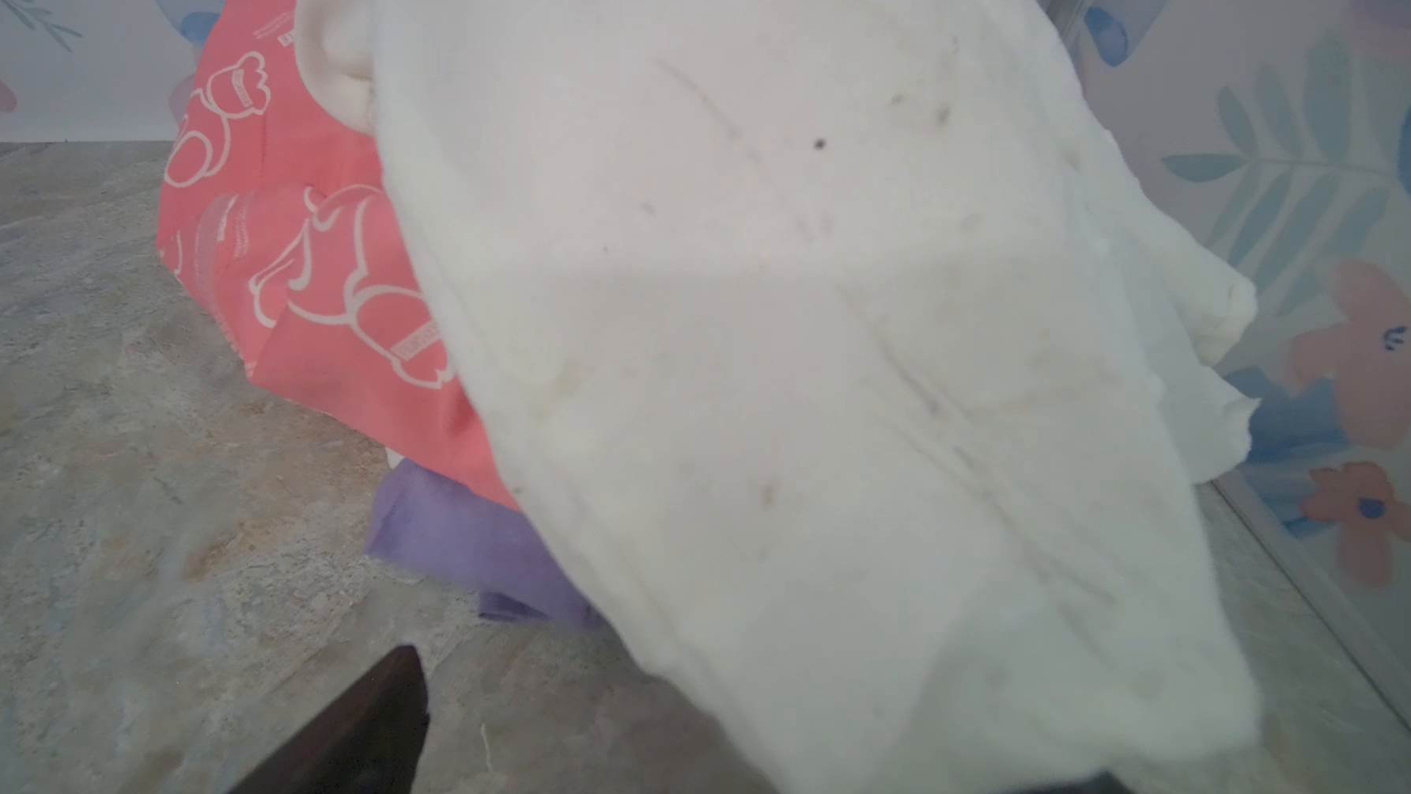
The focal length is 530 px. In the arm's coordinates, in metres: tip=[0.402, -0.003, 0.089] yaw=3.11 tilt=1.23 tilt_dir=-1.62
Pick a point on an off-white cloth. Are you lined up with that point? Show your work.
Off-white cloth: pixel (913, 275)
Where the gripper would land if it went straight down: (668, 766)
Error right in the image ~ 0.027 m
Error up in the image ~ 0.024 m
Image right, in the arm's axes = (cos(yaw), sin(yaw)) = (cos(3.11), sin(3.11)) = (-1.000, 0.032)
Image up, in the arm's axes = (-sin(yaw), cos(yaw)) = (-0.032, -1.000)
Move = error right * image right + error up * image up = 0.027 * (-1.000, 0.032) + 0.024 * (-0.032, -1.000) = (-0.028, -0.023) m
Goal = tip + move = (0.402, -0.003) + (-0.028, -0.023) = (0.374, -0.026) m
Distance to move = sqrt((-0.028)**2 + (-0.023)**2) = 0.036 m
Lined up (within 0.02 m)? 0.036 >= 0.02, so no
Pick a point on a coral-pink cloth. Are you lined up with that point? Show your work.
Coral-pink cloth: pixel (280, 241)
Where the gripper would land if it went straight down: (668, 766)
Error right in the image ~ -0.131 m
Error up in the image ~ 0.126 m
Image right, in the arm's axes = (cos(yaw), sin(yaw)) = (cos(3.11), sin(3.11)) = (-1.000, 0.032)
Image up, in the arm's axes = (-sin(yaw), cos(yaw)) = (-0.032, -1.000)
Move = error right * image right + error up * image up = -0.131 * (-1.000, 0.032) + 0.126 * (-0.032, -1.000) = (0.127, -0.130) m
Goal = tip + move = (0.402, -0.003) + (0.127, -0.130) = (0.529, -0.133) m
Distance to move = sqrt(0.127**2 + (-0.130)**2) = 0.182 m
Lined up (within 0.02 m)? 0.182 >= 0.02, so no
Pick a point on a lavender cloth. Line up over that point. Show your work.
Lavender cloth: pixel (444, 532)
Where the gripper would land if it went straight down: (668, 766)
Error right in the image ~ -0.071 m
Error up in the image ~ 0.054 m
Image right, in the arm's axes = (cos(yaw), sin(yaw)) = (cos(3.11), sin(3.11)) = (-1.000, 0.032)
Image up, in the arm's axes = (-sin(yaw), cos(yaw)) = (-0.032, -1.000)
Move = error right * image right + error up * image up = -0.071 * (-1.000, 0.032) + 0.054 * (-0.032, -1.000) = (0.069, -0.056) m
Goal = tip + move = (0.402, -0.003) + (0.069, -0.056) = (0.471, -0.059) m
Distance to move = sqrt(0.069**2 + (-0.056)**2) = 0.089 m
Lined up already (within 0.02 m)? 0.089 >= 0.02, so no
